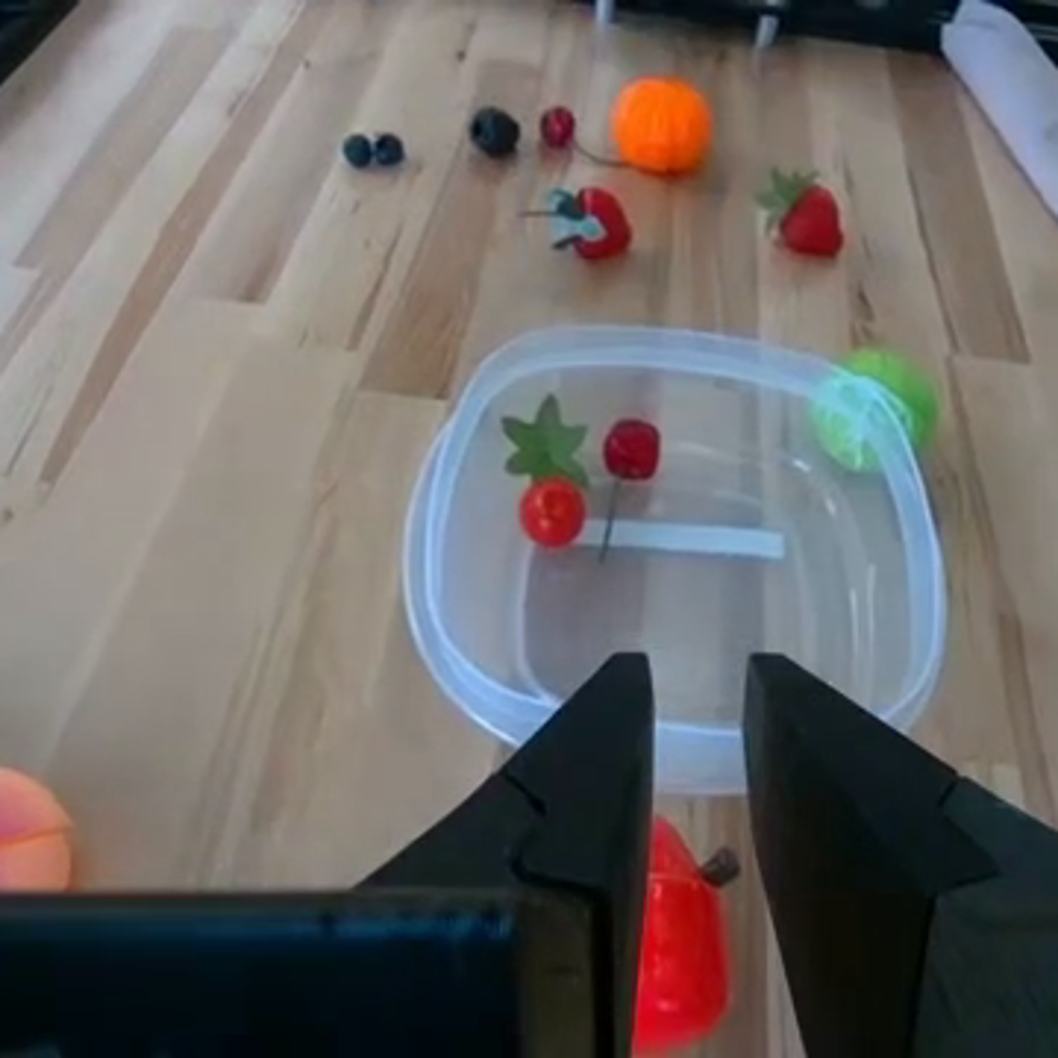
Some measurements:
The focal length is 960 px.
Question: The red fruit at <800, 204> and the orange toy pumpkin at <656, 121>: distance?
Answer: 3 inches.

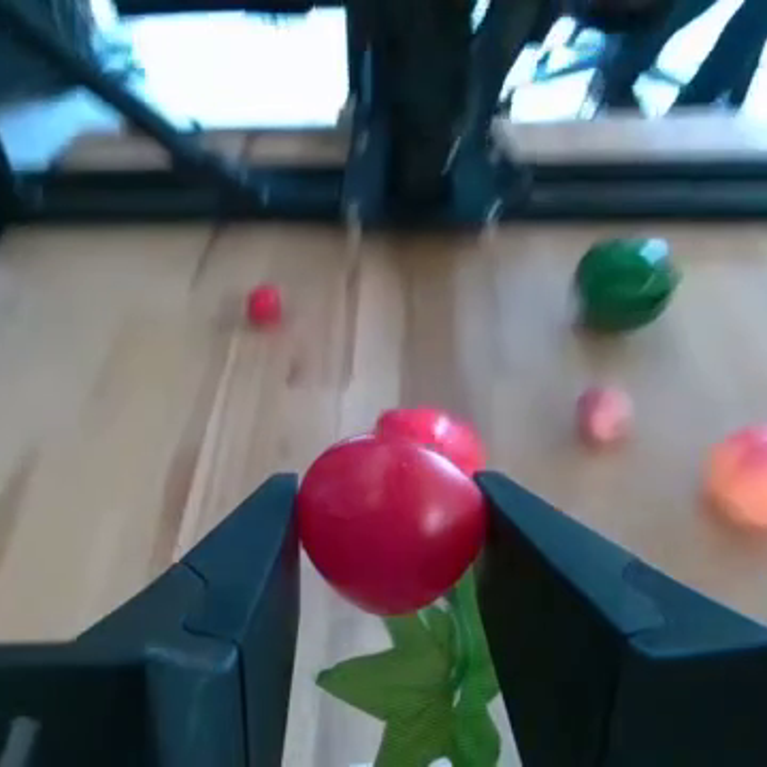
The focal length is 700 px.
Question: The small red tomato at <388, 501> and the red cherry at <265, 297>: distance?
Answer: 16 inches.

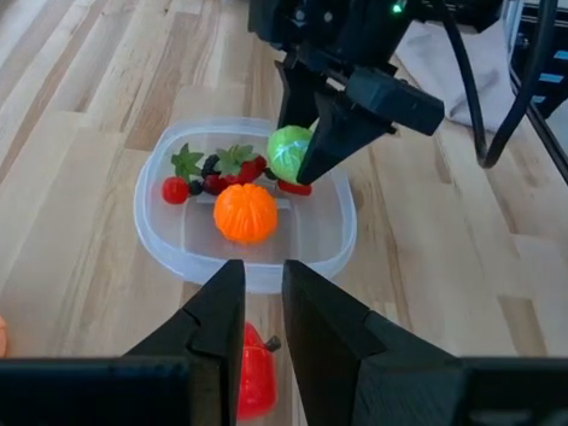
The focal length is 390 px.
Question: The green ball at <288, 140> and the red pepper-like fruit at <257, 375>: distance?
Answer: 7 inches.

